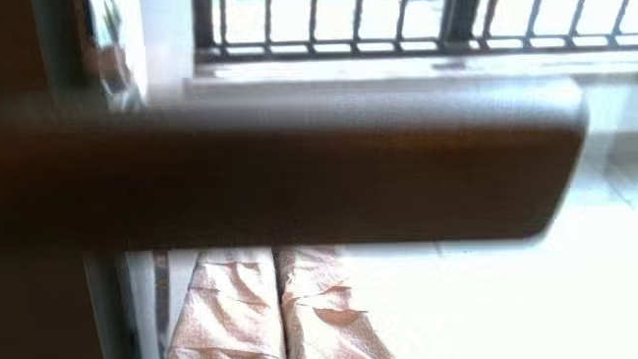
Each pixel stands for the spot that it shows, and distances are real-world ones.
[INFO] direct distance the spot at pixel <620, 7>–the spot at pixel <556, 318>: 1136 mm
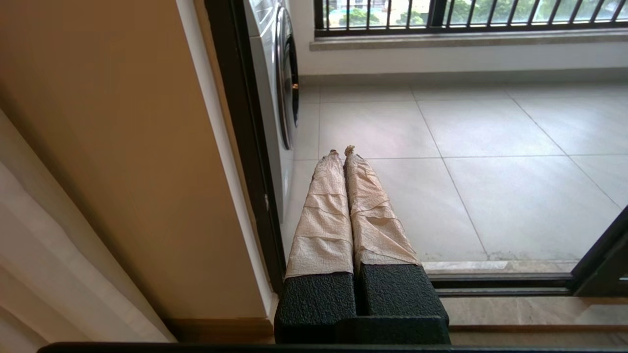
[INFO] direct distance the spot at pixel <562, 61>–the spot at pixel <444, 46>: 818 mm
